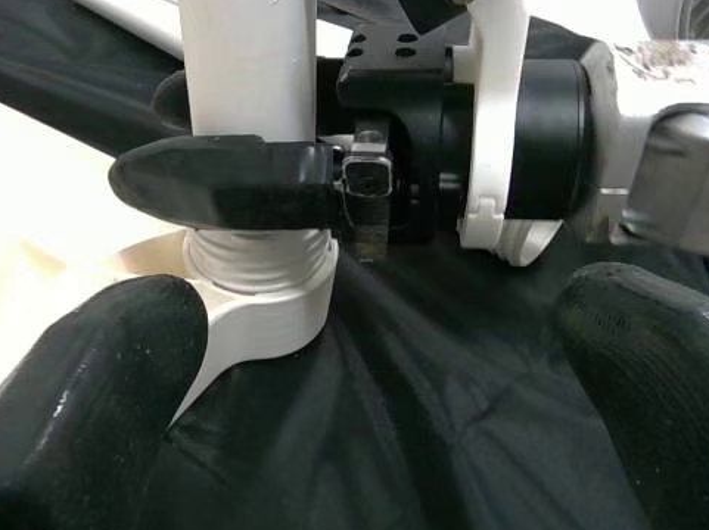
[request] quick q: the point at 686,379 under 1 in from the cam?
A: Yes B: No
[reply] B
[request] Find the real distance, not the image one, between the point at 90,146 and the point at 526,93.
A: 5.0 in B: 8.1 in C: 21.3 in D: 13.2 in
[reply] B
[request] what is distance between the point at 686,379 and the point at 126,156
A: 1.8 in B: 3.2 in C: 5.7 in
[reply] C
